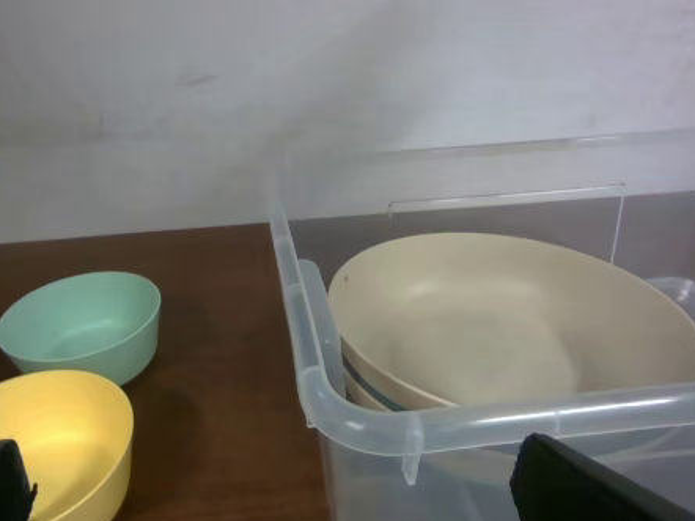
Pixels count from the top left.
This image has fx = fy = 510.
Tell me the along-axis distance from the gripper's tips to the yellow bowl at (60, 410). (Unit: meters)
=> 0.18
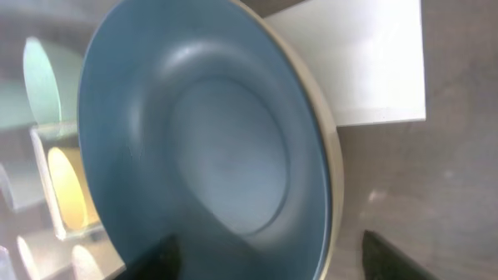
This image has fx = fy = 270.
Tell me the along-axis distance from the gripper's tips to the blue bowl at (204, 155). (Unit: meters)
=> 0.12
